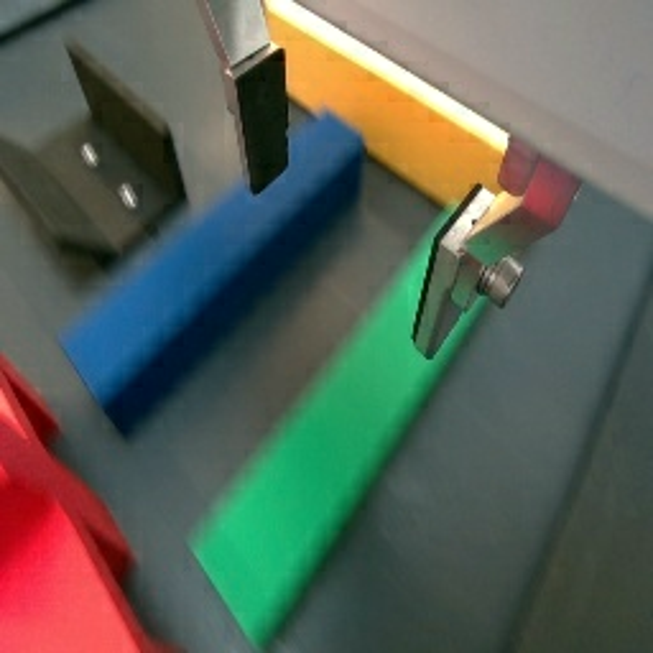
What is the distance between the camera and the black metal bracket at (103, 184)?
28.8 cm
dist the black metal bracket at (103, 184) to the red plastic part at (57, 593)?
23.1 cm
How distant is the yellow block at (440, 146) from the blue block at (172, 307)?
18.6 cm
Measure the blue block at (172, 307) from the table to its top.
3.7 cm
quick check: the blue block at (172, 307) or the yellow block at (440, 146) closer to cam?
The blue block
